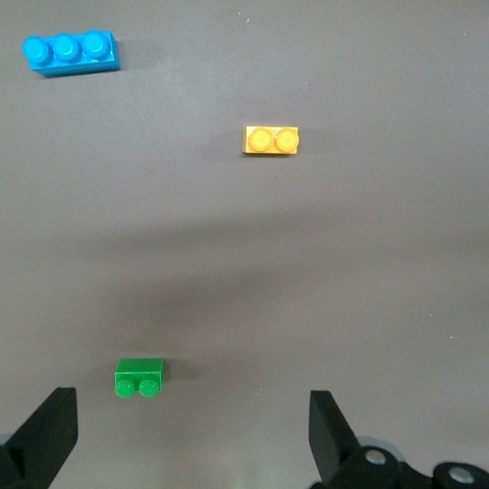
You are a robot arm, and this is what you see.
How far is the blue three-stud brick near (61,55) displaced sideways from the gripper fingers?
a. left 16 cm b. right 16 cm
Answer: a
What is the lateral distance, with direction, from the gripper tips to the yellow block near (263,140)?
a. left 6 cm b. right 6 cm
Answer: b
is the green brick near (137,374) on the gripper's right side
a. No b. Yes
Answer: a
how much up/down does the arm need to go, in the gripper's frame, to face the blue three-stud brick near (61,55) straight on
a. down 24 cm b. up 24 cm
Answer: b
I'm the arm. In my wrist camera, how far is the yellow block near (263,140) above or below where I'm pointing?
a. down 16 cm b. up 16 cm
Answer: b
How far away along the pointing direction is the yellow block near (263,140) from the gripper fingertips?
a. 15 cm b. 31 cm
Answer: b
